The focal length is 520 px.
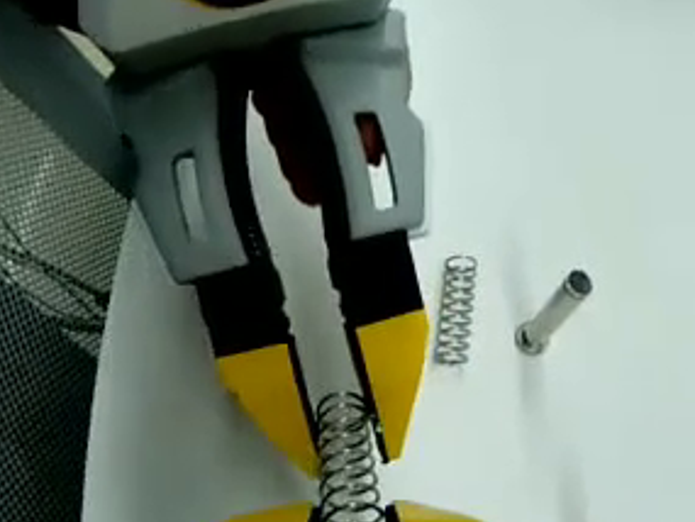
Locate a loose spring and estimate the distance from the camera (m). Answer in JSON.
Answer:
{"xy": [459, 308], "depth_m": 0.235}

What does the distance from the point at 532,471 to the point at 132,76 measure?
212mm

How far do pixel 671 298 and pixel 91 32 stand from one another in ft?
0.936

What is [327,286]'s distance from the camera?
0.244m

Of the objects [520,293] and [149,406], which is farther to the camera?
[520,293]

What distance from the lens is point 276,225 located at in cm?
26.0

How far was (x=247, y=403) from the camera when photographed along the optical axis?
0.448ft

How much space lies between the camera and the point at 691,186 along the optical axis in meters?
0.282

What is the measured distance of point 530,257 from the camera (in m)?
0.253

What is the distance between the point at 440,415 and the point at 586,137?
203mm

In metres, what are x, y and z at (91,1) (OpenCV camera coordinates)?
(-0.052, -0.053, 0.085)

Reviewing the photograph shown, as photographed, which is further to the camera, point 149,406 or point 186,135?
point 149,406

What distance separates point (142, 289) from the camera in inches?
9.51

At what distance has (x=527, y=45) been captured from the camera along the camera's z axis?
0.345m

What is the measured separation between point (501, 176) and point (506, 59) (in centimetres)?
11.3

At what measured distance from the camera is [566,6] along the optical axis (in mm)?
381

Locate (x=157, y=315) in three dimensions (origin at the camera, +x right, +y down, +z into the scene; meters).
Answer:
(-0.091, 0.026, 0.235)

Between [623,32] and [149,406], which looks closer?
[149,406]
